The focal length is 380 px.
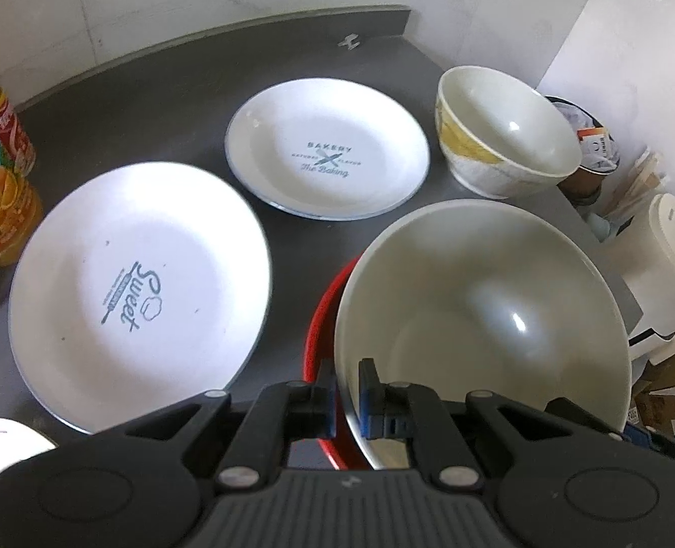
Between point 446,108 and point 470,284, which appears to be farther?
point 446,108

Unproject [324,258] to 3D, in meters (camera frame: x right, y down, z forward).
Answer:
(-0.010, -0.011, 0.282)

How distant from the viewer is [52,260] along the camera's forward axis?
22.5 centimetres

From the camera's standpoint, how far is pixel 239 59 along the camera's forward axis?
0.375 meters

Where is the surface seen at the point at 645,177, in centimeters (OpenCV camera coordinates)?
(61.2, -19.7, 54.4)

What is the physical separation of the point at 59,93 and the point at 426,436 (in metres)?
0.434

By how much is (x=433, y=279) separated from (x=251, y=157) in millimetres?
184

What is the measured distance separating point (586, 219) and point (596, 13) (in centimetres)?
50.3

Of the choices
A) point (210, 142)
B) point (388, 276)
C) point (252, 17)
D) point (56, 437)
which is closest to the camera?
point (388, 276)

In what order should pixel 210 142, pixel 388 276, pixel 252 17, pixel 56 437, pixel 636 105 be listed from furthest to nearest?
pixel 636 105
pixel 252 17
pixel 210 142
pixel 56 437
pixel 388 276

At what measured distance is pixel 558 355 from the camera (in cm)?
17.4

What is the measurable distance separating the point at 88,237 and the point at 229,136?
0.458ft

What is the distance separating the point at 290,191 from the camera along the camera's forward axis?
0.953ft

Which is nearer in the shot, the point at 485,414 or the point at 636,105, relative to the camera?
the point at 485,414

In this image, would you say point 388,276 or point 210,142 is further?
point 210,142

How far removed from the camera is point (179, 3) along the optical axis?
11.39 inches

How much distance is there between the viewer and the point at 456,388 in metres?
0.184

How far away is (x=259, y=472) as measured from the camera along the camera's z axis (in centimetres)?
6.0

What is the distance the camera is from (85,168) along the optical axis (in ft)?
0.950

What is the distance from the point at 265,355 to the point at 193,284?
0.070 meters

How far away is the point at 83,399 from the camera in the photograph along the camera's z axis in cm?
18.9

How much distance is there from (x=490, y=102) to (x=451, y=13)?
0.275 meters

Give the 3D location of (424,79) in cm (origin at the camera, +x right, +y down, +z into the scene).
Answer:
(10.6, -24.1, 41.3)
